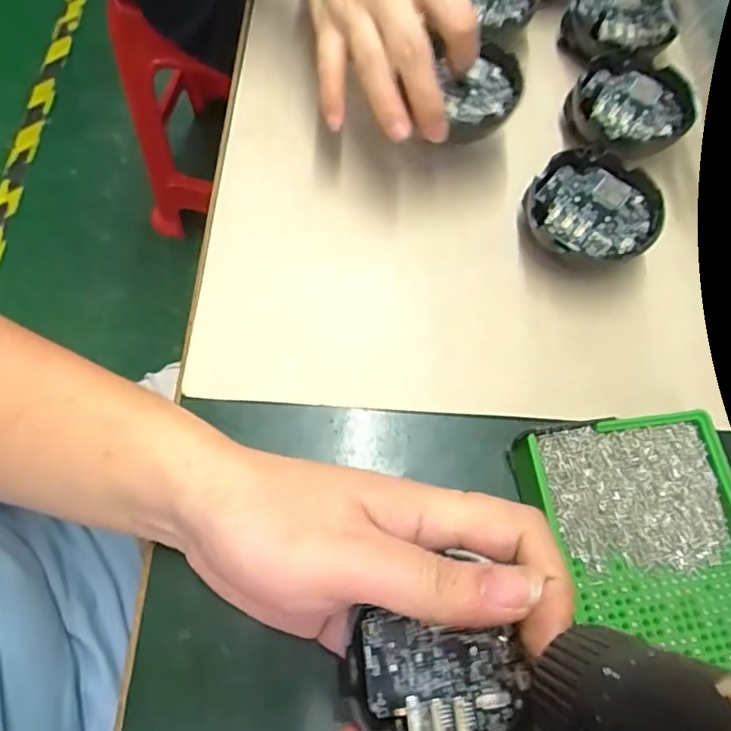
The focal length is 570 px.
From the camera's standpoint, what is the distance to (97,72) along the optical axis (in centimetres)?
133.5

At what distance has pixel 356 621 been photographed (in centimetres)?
21.0

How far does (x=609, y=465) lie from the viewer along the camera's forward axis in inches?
10.24

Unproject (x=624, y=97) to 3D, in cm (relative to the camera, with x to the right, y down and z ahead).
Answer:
(15.8, -16.3, 34.5)

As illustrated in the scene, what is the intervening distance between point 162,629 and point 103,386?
0.111m

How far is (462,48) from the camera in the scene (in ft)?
0.959

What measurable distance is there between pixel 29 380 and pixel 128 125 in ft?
4.116

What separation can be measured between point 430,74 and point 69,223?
3.782 ft

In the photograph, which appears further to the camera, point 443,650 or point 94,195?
point 94,195

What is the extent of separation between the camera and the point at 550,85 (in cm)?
40.1

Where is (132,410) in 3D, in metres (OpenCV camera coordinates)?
(-0.096, 0.019, 0.234)

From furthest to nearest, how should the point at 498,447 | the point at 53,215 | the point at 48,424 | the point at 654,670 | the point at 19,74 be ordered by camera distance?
the point at 19,74 > the point at 53,215 > the point at 498,447 > the point at 48,424 > the point at 654,670

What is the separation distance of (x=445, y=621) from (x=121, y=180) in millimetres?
1281

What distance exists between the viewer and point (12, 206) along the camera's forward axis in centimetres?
124.0

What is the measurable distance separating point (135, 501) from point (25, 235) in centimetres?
123.2

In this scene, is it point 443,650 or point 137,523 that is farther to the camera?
point 137,523

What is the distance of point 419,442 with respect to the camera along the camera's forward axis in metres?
0.290

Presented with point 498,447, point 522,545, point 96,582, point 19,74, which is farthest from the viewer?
point 19,74

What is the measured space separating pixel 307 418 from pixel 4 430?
5.24 inches

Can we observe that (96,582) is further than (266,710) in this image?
Yes

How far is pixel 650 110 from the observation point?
0.343 metres

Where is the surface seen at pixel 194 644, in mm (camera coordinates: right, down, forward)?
(-76, 123, 250)

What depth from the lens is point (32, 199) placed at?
1249 mm
